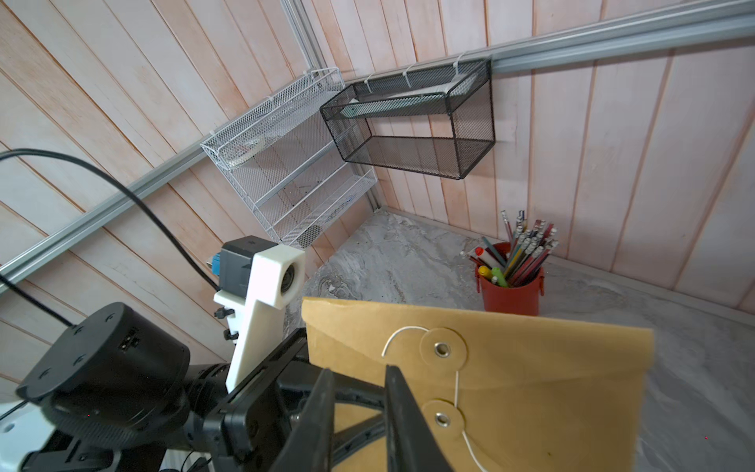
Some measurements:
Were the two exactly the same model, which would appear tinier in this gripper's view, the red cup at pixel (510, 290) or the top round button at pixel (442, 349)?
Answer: the red cup
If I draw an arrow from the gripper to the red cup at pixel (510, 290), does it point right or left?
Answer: right
